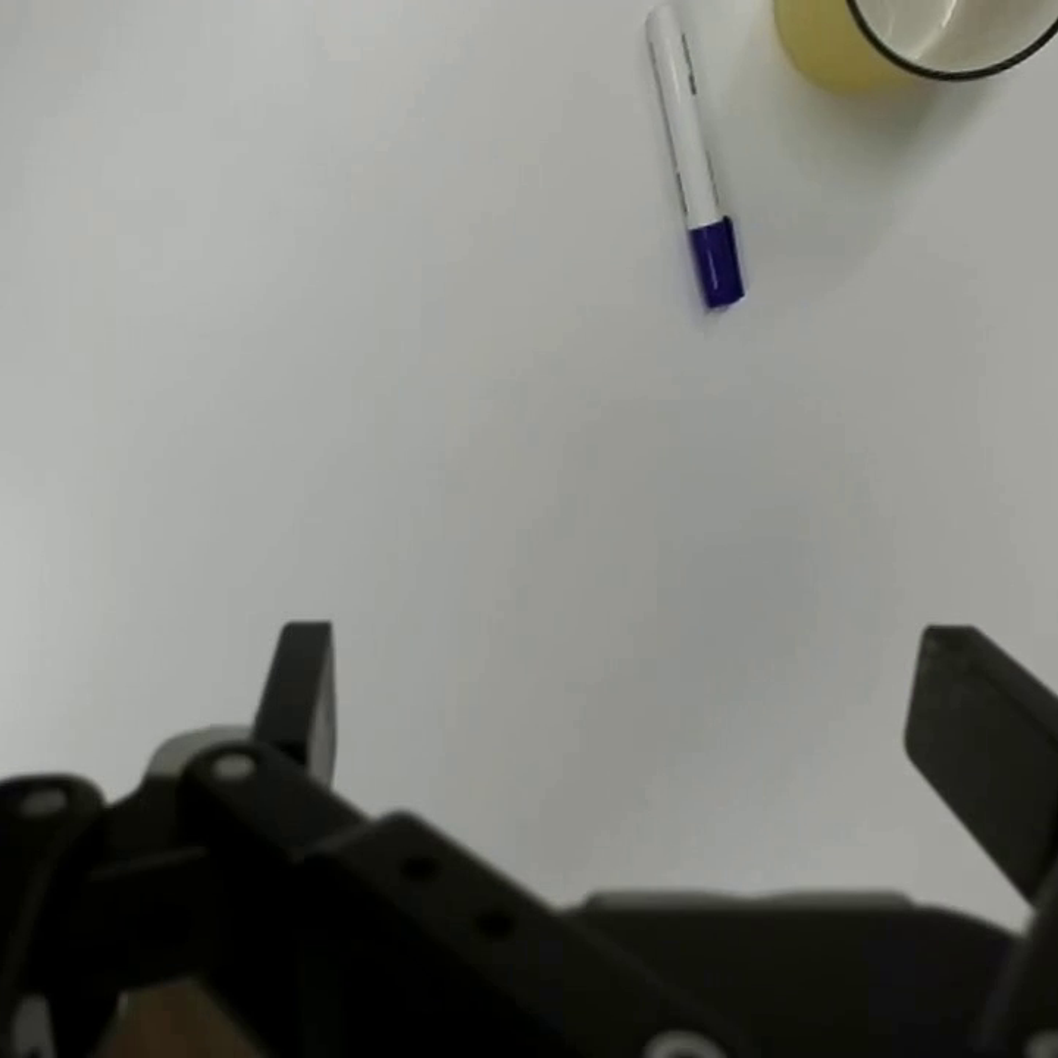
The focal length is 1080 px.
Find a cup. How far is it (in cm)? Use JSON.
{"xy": [869, 46], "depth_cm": 41.7}
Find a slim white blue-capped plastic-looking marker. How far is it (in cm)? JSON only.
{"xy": [711, 232], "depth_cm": 49.4}
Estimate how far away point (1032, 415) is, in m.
0.535
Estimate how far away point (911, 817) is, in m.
0.593
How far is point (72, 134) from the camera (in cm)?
47.9
